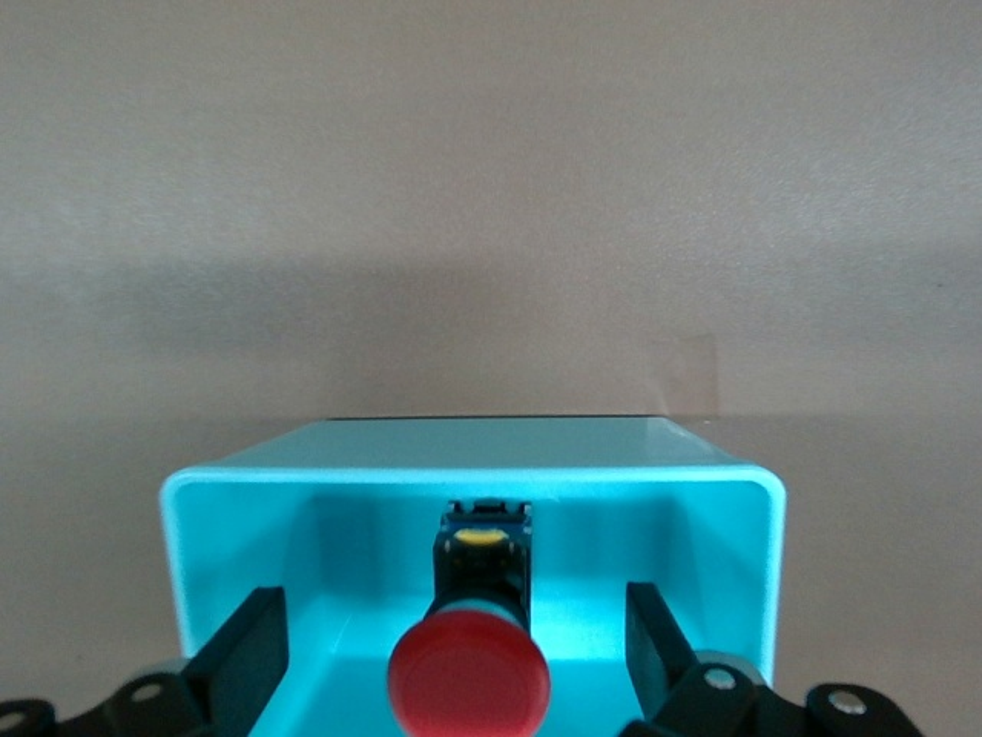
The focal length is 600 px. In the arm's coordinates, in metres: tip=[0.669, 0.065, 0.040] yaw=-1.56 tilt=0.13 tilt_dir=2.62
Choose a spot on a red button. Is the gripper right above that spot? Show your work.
Red button: pixel (468, 674)
Where the gripper would land: (458, 600)
Error right in the image ≈ 0.006 m
Error up in the image ≈ 0.001 m
Image right, in the arm's axes = (cos(yaw), sin(yaw)) = (cos(-1.56), sin(-1.56)) = (0.011, -1.000)
Image up, in the arm's axes = (-sin(yaw), cos(yaw)) = (1.000, 0.011)
Move = error right × image right + error up × image up = 0.006 × (0.011, -1.000) + 0.001 × (1.000, 0.011) = (0.001, -0.006) m
New position = tip + move = (0.669, 0.065) + (0.001, -0.006) = (0.670, 0.059) m
Distance to move = √(0.001² + (-0.006)²) = 0.006 m
Lined up (within 0.02 m)? 0.006 < 0.02, so yes
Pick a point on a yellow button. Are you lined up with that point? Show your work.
Yellow button: pixel (468, 536)
Where the gripper would land: (458, 600)
Error right in the image ≈ 0.003 m
Error up in the image ≈ 0.019 m
Image right, in the arm's axes = (cos(yaw), sin(yaw)) = (cos(-1.56), sin(-1.56)) = (0.011, -1.000)
Image up, in the arm's axes = (-sin(yaw), cos(yaw)) = (1.000, 0.011)
Move = error right × image right + error up × image up = 0.003 × (0.011, -1.000) + 0.019 × (1.000, 0.011) = (0.019, -0.003) m
New position = tip + move = (0.669, 0.065) + (0.019, -0.003) = (0.688, 0.062) m
Distance to move = √(0.019² + (-0.003)²) = 0.019 m
Lined up (within 0.02 m)? 0.019 < 0.02, so yes
